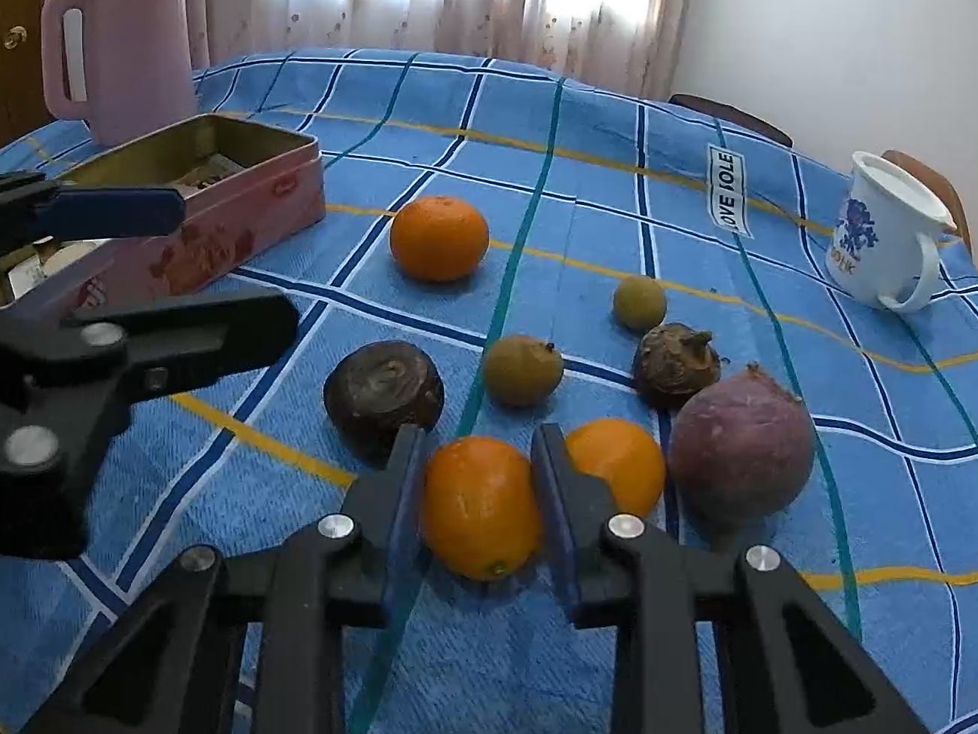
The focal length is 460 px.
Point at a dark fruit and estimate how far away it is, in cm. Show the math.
Pixel: (387, 386)
Edge pixels: (338, 430), (431, 360)
Apparent span = √((431 − 338)² + (430 − 360)²) = 116 px
Physical span ≈ 3.7 cm
Depth = focal length × physical span ÷ apparent span = 460 × 3.7 ÷ 116 = 14.7 cm
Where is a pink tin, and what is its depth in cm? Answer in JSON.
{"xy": [249, 181], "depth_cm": 20.5}
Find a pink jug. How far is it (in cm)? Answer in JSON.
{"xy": [132, 69], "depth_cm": 33.7}
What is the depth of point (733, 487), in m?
0.11
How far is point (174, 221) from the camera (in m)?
0.14
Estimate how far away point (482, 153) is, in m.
0.36
